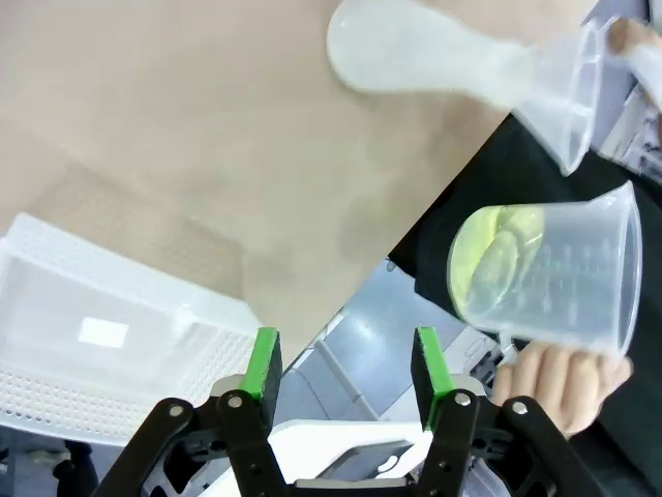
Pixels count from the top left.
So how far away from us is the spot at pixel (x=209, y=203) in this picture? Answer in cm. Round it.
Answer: 33 cm
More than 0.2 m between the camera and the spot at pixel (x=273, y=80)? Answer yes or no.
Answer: Yes
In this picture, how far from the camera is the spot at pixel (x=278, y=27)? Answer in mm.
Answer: 267 mm
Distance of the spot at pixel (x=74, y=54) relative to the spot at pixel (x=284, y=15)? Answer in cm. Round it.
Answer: 17 cm
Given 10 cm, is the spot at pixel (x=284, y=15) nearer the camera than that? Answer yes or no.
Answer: No
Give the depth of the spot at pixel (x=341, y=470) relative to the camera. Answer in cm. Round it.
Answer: 91 cm
